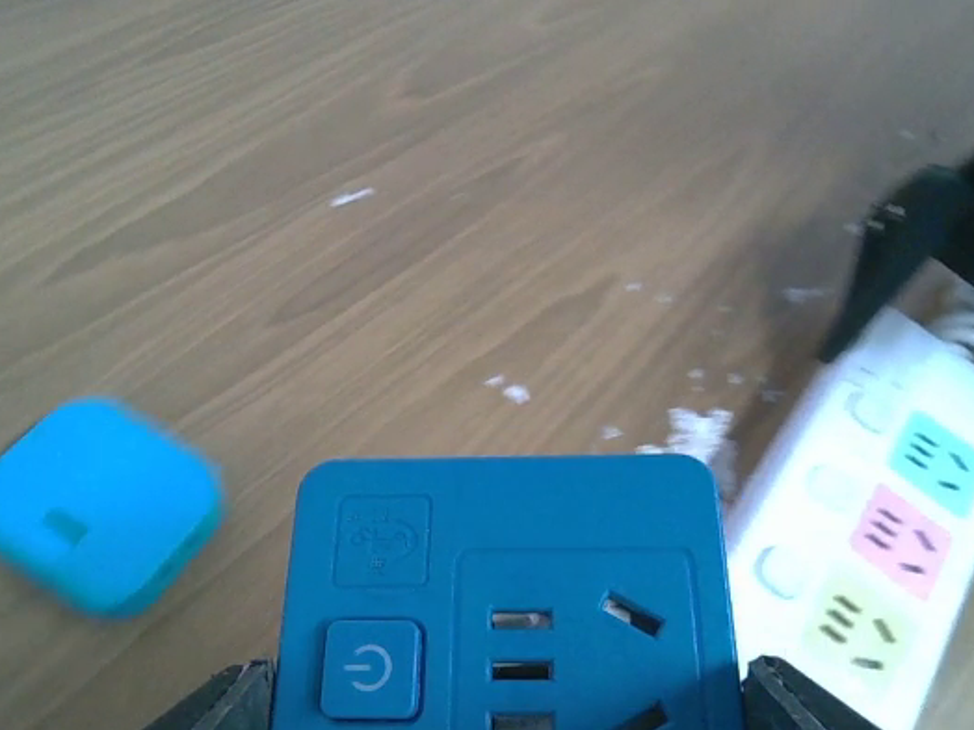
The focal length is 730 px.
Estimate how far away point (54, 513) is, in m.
0.224
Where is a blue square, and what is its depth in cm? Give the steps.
Pixel: (374, 654)
Opposite edges: (370, 621), (370, 719)
Apparent size = 719 - 621 = 98 px
Actual size ≈ 1.2 cm
Distance = focal length · actual size / apparent size = 730 · 1.2 / 98 = 8.9 cm
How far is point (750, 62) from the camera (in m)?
0.440
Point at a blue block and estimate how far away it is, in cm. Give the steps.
Pixel: (530, 608)
Opposite edges: (279, 670), (737, 670)
Apparent size = 737 - 279 = 458 px
Actual size ≈ 5.7 cm
Distance = focal length · actual size / apparent size = 730 · 5.7 / 458 = 9.1 cm
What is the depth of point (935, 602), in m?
0.244
